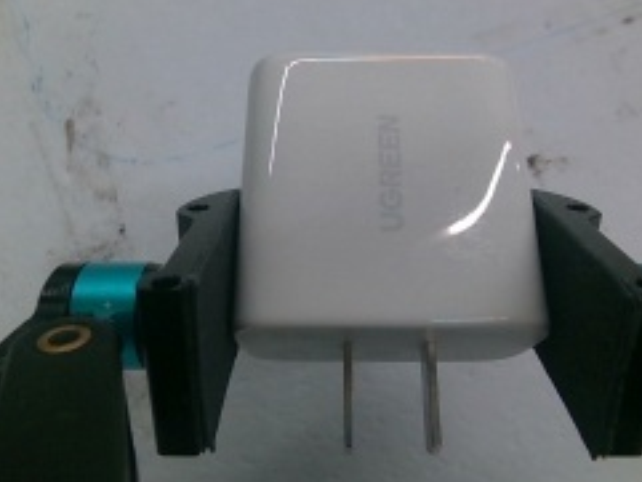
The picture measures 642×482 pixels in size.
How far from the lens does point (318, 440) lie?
124mm

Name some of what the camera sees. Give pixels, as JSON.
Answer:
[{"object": "white UGREEN charger", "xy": [384, 217]}]

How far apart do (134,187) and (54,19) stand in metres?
0.067

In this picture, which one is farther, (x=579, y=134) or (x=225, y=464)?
(x=579, y=134)

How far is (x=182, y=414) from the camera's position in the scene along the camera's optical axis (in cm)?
7.6

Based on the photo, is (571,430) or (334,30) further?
(334,30)

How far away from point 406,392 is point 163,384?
0.228 feet

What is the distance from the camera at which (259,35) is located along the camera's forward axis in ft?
0.580

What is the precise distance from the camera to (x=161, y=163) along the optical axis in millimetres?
153

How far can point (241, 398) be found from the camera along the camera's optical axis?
0.418 ft

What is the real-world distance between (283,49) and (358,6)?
0.032 m

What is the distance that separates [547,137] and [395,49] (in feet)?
0.175

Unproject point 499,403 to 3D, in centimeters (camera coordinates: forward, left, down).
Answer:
(13.1, -4.0, 3.7)

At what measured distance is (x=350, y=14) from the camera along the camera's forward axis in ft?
0.604

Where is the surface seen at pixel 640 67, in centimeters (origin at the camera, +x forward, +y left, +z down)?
(18.3, -10.3, -5.6)

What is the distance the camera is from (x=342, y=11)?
184 millimetres

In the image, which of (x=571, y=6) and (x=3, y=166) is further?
(x=571, y=6)

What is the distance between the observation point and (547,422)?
13.0 centimetres
